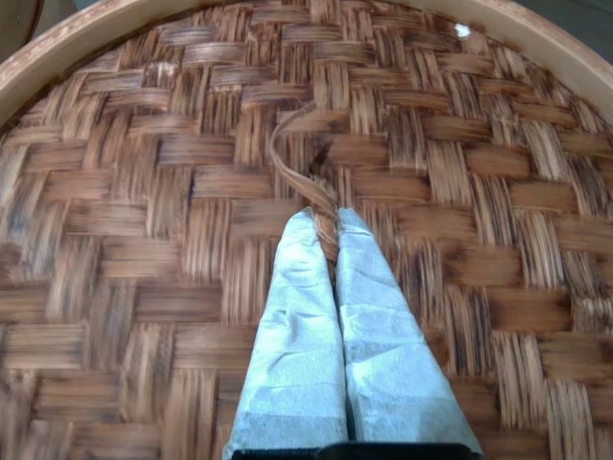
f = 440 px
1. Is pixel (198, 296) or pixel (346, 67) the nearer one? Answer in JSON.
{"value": "pixel (198, 296)"}
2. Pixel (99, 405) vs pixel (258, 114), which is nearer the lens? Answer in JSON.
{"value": "pixel (99, 405)"}
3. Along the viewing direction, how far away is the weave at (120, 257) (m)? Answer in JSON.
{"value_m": 0.140}
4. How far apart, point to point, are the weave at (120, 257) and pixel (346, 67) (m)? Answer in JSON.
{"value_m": 0.111}
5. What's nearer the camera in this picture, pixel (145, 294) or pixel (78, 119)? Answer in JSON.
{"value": "pixel (145, 294)"}
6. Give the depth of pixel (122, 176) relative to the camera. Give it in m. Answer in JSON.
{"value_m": 0.153}
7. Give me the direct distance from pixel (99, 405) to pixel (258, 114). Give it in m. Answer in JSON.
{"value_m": 0.110}
